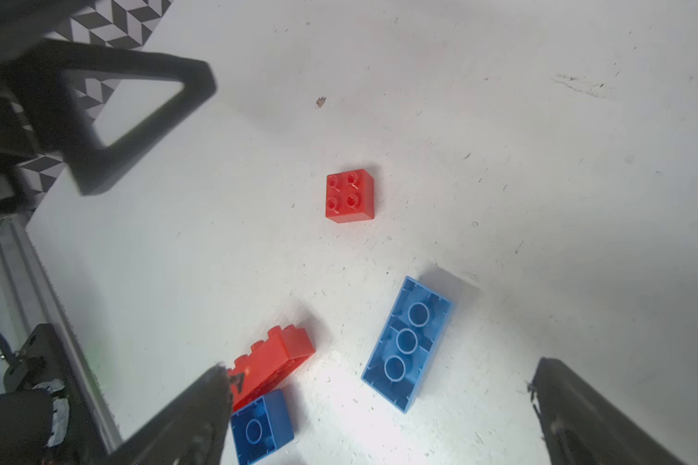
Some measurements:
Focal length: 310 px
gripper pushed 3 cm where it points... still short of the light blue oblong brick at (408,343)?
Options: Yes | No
Yes
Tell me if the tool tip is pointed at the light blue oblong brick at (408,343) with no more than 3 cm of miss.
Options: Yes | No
No
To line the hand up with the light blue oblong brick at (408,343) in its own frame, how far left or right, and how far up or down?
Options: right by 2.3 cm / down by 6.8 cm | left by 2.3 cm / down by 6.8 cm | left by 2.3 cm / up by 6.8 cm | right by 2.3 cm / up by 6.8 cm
right by 2.3 cm / down by 6.8 cm
